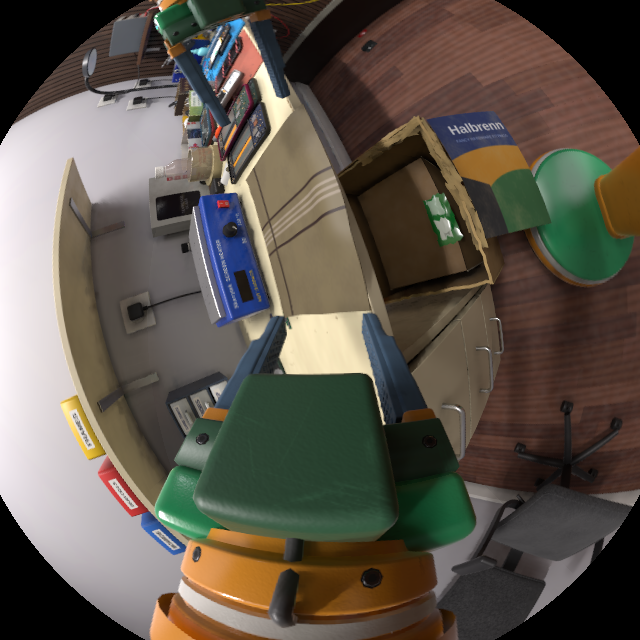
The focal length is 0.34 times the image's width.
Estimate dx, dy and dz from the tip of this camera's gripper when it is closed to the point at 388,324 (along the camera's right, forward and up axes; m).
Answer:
(0.064, 0.038, -0.001)

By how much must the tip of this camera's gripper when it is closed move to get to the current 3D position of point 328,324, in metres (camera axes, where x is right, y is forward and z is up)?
(0.007, 0.085, -0.002)

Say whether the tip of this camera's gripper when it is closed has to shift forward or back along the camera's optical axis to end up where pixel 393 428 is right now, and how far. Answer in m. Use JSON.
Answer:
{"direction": "back", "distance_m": 0.112}

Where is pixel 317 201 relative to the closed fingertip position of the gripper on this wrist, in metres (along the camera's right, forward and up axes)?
(-0.005, 0.028, 0.121)

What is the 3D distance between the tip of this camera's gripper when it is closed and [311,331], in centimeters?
12.0

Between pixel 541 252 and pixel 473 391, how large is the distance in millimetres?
467

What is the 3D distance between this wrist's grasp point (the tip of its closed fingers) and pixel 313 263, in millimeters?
97

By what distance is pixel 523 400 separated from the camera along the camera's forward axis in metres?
0.598

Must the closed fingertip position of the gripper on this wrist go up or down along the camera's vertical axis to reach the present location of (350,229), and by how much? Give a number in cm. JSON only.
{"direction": "up", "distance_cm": 8.4}

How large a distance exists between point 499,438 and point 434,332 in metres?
0.978

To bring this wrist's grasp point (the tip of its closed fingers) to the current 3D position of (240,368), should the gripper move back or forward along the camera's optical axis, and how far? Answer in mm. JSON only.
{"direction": "back", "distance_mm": 63}

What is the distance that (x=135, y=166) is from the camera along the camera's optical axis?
378mm

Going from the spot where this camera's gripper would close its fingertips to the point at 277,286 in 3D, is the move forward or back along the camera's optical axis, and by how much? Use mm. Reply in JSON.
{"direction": "forward", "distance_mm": 150}

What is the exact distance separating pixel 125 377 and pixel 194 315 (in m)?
0.243

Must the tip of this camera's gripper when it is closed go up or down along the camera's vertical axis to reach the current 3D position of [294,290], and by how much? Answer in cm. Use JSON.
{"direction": "up", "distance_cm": 4.2}

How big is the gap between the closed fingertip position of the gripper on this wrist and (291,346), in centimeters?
18.9

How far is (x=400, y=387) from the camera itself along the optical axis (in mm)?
86

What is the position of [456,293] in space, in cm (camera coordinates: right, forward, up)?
(35.4, 49.1, 6.9)

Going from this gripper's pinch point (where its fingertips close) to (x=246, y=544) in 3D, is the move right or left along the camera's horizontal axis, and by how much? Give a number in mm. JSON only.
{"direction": "left", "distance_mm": 16}

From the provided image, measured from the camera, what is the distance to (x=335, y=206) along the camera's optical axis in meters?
0.185
